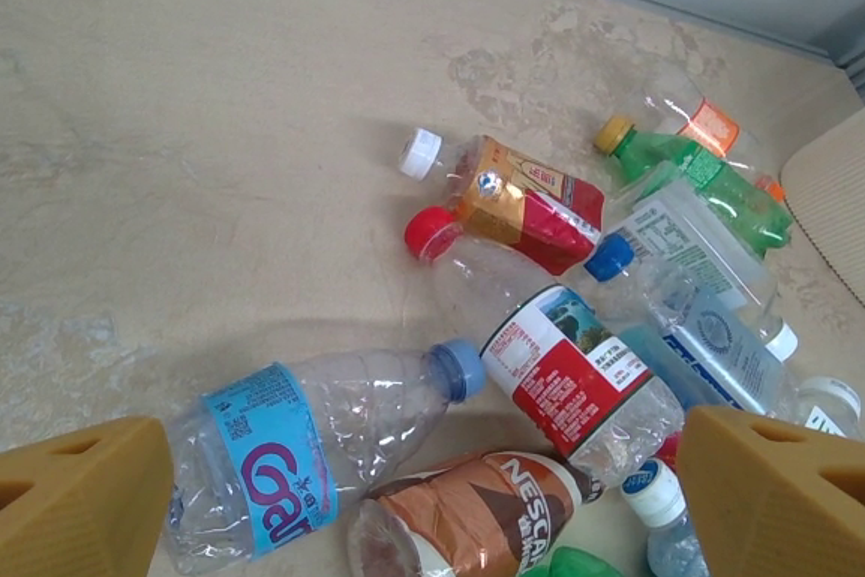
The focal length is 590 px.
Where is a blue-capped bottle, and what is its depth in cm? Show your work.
Pixel: (285, 447)
Endpoints: (282, 364), (348, 506)
Size in pixels = √((348 - 282)² + (506 - 364)²) = 157 px
True size ≈ 6.7 cm
Distance from the camera = focal length · true size / size in pixels = 590 · 6.7 / 157 = 25.2 cm
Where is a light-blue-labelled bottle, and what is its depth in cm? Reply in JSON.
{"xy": [670, 319], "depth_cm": 36.6}
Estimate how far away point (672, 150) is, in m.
0.45
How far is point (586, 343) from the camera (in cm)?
28.3
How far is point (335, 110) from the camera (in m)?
0.39
